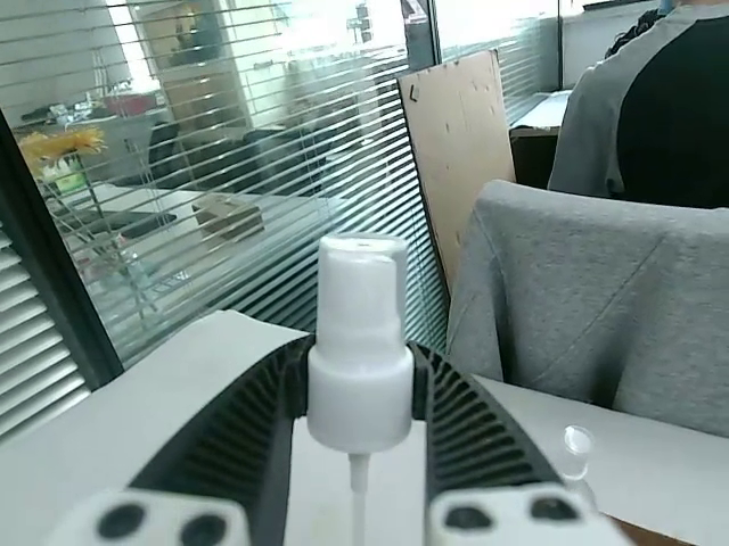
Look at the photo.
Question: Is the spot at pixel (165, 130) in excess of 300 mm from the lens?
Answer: Yes

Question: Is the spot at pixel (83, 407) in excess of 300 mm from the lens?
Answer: Yes

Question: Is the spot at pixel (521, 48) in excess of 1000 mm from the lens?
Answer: Yes

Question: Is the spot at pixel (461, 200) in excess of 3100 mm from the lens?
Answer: No

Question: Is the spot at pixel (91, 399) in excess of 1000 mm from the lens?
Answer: No

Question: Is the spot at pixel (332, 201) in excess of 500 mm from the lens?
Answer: Yes

